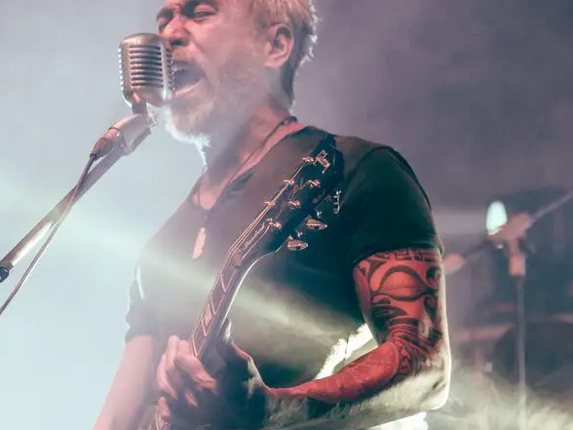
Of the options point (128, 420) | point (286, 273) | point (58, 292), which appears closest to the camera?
point (286, 273)

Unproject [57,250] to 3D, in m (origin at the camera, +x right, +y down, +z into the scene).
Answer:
(-1.07, 0.16, 5.16)

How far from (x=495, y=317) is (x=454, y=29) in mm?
1785

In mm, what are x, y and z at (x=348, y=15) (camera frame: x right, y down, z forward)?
(331, -1065, 5719)

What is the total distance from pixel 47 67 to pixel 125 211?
2.55 feet

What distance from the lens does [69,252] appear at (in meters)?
5.20

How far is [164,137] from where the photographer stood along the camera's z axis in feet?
17.6

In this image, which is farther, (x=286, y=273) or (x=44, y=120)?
(x=44, y=120)

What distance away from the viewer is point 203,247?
2.23 m

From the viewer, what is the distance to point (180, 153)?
17.6 ft

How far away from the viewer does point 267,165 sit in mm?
2253

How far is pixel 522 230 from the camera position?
14.6 feet

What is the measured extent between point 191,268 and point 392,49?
3773mm

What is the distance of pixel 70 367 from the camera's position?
525 cm

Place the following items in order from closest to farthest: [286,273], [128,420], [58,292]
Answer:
[286,273], [128,420], [58,292]

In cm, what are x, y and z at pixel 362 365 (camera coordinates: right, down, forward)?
(12, 24, 169)

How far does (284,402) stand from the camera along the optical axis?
149 cm

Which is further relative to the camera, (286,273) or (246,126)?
(246,126)

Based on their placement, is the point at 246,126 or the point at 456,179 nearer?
the point at 246,126

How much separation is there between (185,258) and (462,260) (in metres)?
2.35

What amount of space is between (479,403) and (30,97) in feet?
8.44

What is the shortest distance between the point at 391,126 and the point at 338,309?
4.03 meters

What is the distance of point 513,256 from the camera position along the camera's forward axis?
445cm
